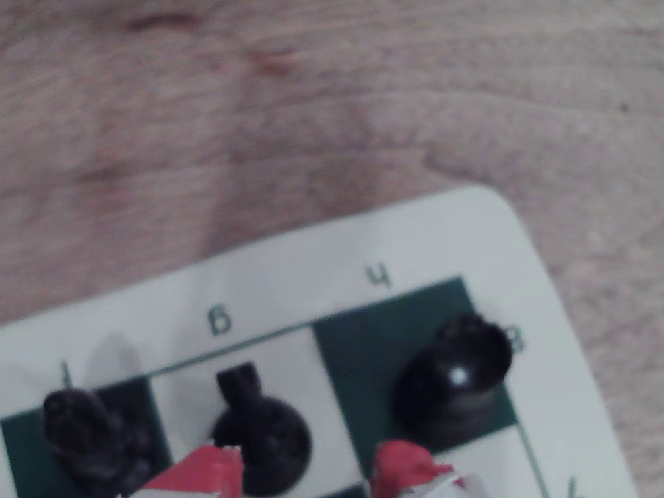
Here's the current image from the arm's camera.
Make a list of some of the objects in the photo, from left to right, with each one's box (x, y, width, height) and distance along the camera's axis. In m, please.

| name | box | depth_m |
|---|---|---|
| black chess piece | [213, 363, 99, 134] | 0.155 |
| black chess piece | [393, 313, 120, 135] | 0.158 |

